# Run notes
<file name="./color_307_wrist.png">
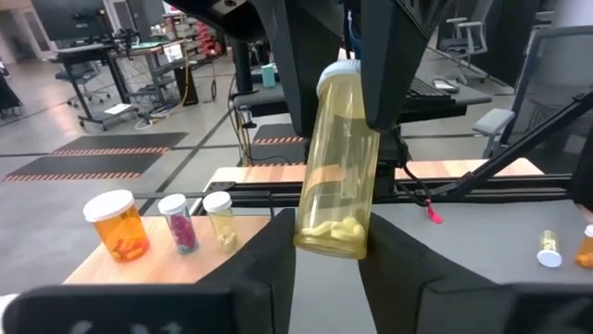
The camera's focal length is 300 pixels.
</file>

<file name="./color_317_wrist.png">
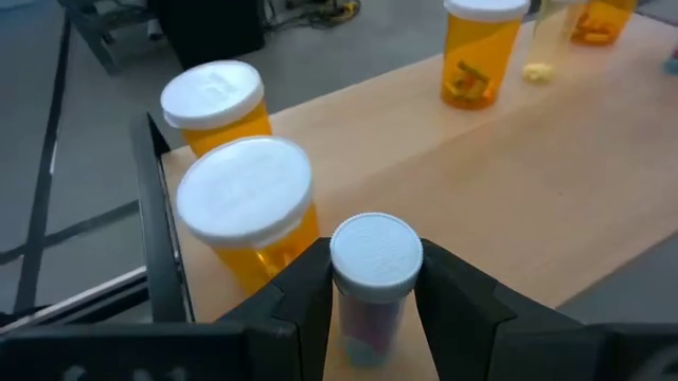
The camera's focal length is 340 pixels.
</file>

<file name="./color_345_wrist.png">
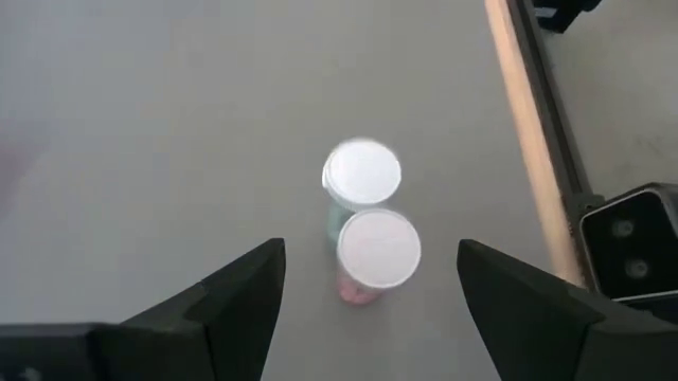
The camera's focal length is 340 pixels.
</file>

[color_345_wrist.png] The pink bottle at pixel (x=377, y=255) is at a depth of 0.105 m.
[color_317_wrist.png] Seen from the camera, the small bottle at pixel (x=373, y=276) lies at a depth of 0.088 m.
